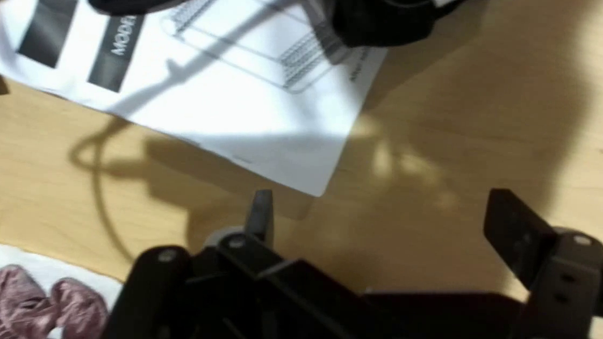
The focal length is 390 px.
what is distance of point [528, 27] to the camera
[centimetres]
That's 22.4 cm.
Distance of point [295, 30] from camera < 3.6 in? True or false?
False.
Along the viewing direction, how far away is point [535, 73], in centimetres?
Roughly 23.3 cm.
